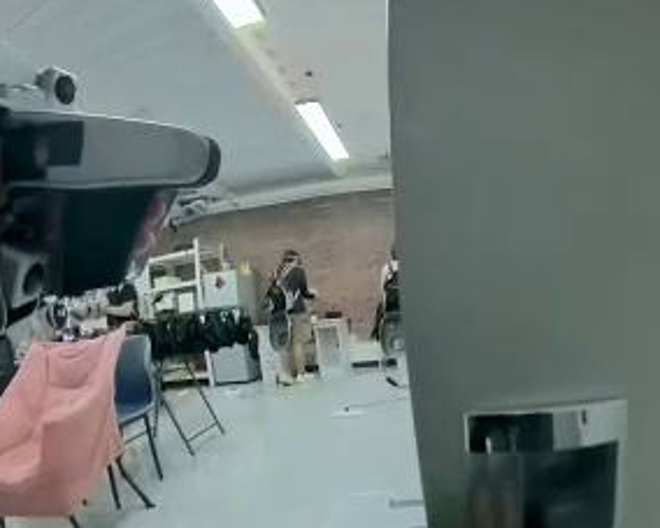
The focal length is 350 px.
> Next: the spot at x=233, y=277 or the spot at x=370, y=54, which is closer to the camera? Answer in JSON.
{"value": "spot at x=370, y=54"}
> Does the camera see the spot at x=252, y=461 at a greater distance than the spot at x=296, y=401? Answer in JSON.
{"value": false}
> If I'm looking through this camera, how far away is the spot at x=275, y=257 (m)? Answer in JSON.
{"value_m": 5.03}
> What distance is the spot at x=231, y=94 from the camera at (m)? Answer in JSON.
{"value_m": 3.38}
> what is distance of the spot at x=173, y=294 to the camera
(in m) Answer in JSON.
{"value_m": 5.02}
> How far are the spot at x=231, y=94 and the spot at x=173, y=294 from each other (m)? Answer in JSON.
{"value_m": 2.74}
